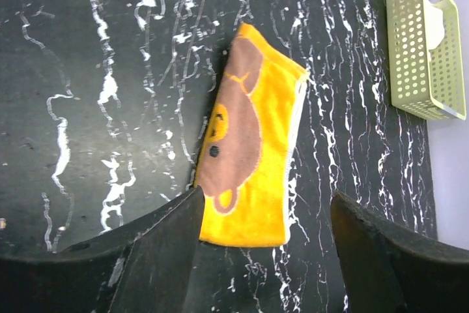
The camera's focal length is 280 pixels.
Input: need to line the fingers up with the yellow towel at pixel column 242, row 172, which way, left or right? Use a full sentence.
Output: Relative to the gripper, the yellow towel at pixel column 242, row 172 is on the left.
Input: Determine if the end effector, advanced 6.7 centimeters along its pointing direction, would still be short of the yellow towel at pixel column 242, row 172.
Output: Yes
